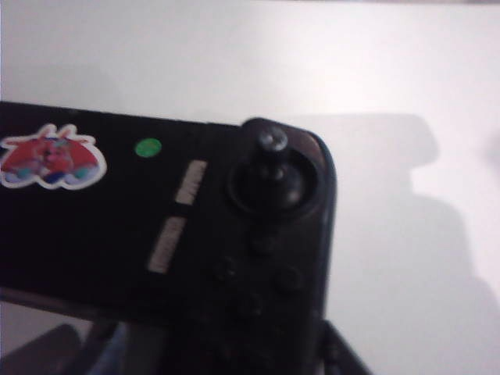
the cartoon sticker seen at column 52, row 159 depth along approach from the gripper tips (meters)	0.059
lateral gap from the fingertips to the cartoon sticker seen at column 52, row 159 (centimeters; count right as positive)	-7.0
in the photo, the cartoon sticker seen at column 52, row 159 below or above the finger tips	above
